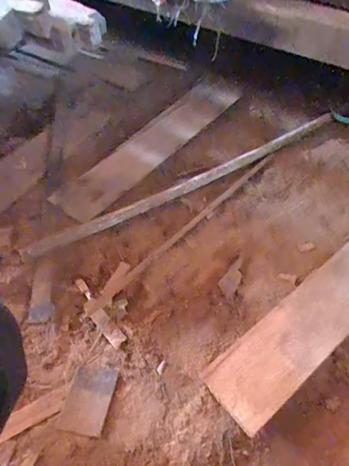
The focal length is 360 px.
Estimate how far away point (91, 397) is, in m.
0.578
